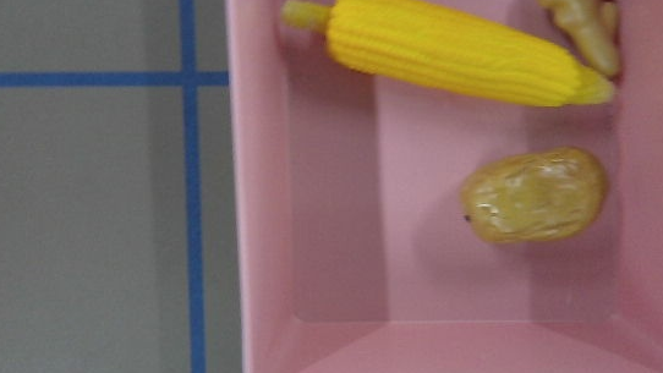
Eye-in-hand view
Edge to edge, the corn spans 0.048 metres.
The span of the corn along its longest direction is 0.214 metres.
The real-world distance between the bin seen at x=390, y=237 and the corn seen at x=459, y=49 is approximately 0.135 metres.
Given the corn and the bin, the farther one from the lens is the bin.
